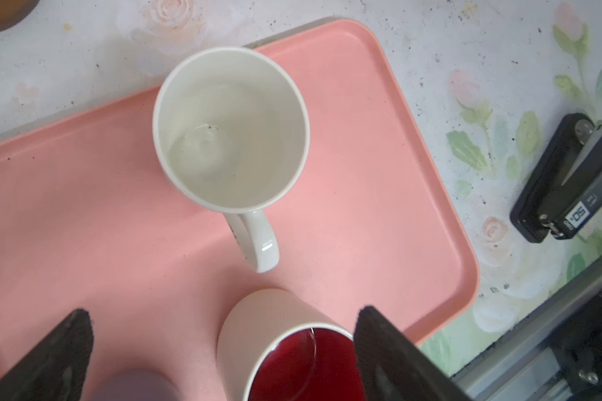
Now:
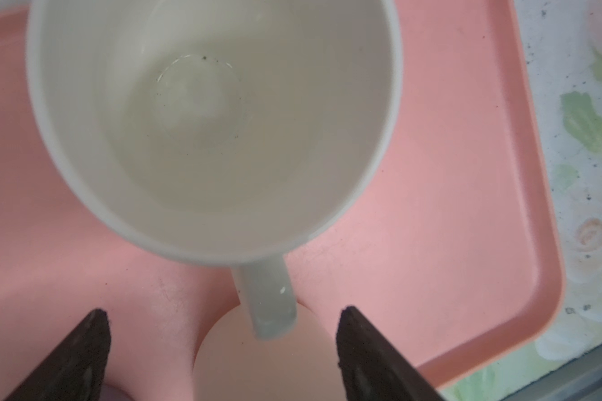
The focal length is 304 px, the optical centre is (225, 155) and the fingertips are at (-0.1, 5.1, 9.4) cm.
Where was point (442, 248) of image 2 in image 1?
[387, 245]
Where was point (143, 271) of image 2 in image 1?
[177, 277]
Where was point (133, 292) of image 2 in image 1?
[170, 293]
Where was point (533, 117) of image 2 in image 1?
[426, 148]
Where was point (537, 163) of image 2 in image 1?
[437, 179]
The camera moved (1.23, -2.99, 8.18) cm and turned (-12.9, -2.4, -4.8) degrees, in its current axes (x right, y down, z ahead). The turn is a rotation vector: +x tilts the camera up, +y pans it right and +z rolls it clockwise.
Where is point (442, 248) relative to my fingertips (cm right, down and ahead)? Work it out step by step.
Match in image 1: (387, 245)
Lens distortion: small
Corrected for the turn = (387, 245) rotated by (12.9, 2.4, 4.8) degrees = (391, 189)
Parallax in y = 189 - 248 = -59 px
Pixels from centre = 189 - 155 = 34 px
Depth = (focal length * move down - pixels from centre * move ahead) / parallax = (304 * (-2.99) - 34 * 8.18) / (-59) = (-908.96 - 278.12) / (-59) = -1187.08 / (-59) = 20.1 cm
Right of the camera: about 14.4 cm
Down from the camera: about 5.8 cm
From the fingertips = (right, down, depth) - fingertips = (14.4, 5.8, 20.1) - (-0.1, 5.1, 9.4) = (14.5, 0.7, 10.7) cm
Between the fingers? no
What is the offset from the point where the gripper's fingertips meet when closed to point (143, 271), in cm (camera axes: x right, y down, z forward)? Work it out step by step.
Match in image 1: (177, 277)
Lens distortion: small
Corrected for the turn = (177, 277) rotated by (12.9, 2.4, 4.8) degrees = (186, 199)
Parallax in y = 199 - 271 = -72 px
Pixels from centre = 199 - 155 = 44 px
Depth = (focal length * move down - pixels from centre * move ahead) / parallax = (304 * (-2.99) - 44 * 8.18) / (-72) = (-908.96 - 359.92) / (-72) = -1268.88 / (-72) = 17.6 cm
Right of the camera: about -4.7 cm
Down from the camera: about 6.3 cm
From the fingertips = (right, down, depth) - fingertips = (-4.7, 6.3, 17.6) - (-0.1, 5.1, 9.4) = (-4.6, 1.2, 8.2) cm
Between the fingers? no
